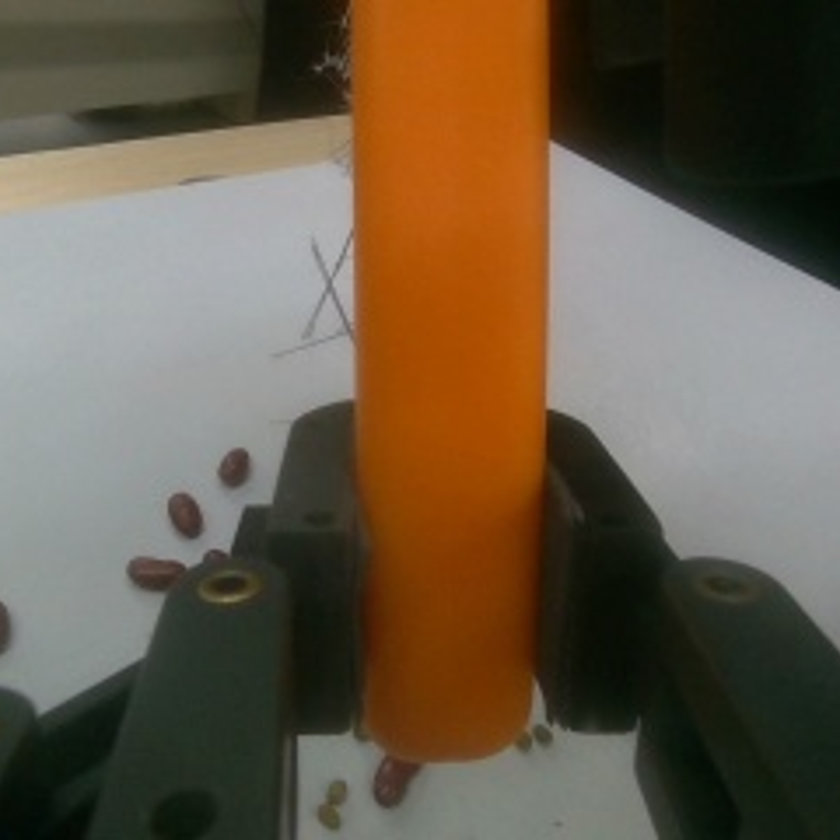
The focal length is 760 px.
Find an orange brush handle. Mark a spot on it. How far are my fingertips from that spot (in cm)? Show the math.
Where the fingertips would meet: pixel (425, 470), depth ≈ 11.4 cm
Orange brush handle: pixel (453, 383), depth ≈ 8.3 cm
Forward = object depth − fingertip depth = 8.3 − 11.4 = -3.1 cm
Right of the fingertips ≈ 0.0 cm
Down from the fingertips ≈ -1.2 cm
Distance = √(forward² + right² + down²) = √((-3.1)² + 0.0² + (-1.2)²) = 3.3 cm
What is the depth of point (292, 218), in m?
0.38
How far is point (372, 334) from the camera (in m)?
0.08
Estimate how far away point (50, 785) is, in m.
0.06
